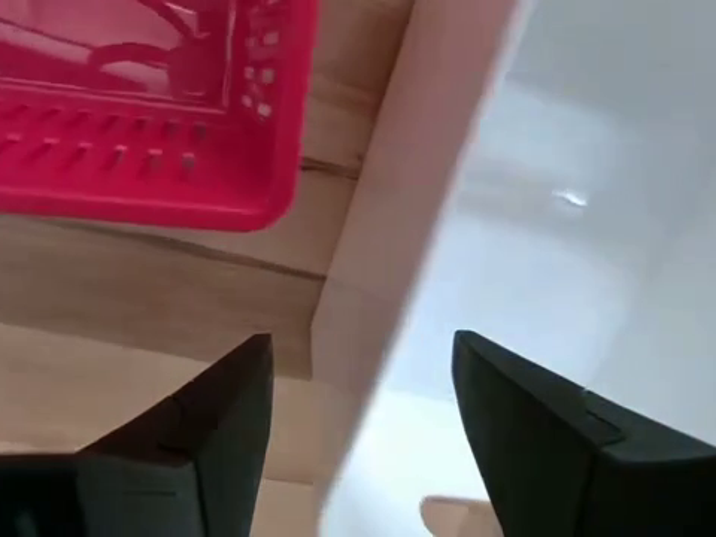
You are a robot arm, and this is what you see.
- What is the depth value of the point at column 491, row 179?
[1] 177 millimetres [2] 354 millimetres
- 1
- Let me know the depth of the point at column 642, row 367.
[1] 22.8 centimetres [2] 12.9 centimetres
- 1
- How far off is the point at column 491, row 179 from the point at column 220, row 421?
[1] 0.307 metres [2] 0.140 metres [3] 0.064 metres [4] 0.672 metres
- 2
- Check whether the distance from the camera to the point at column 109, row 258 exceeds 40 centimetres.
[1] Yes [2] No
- 2
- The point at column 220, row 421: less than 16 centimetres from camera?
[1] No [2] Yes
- 2
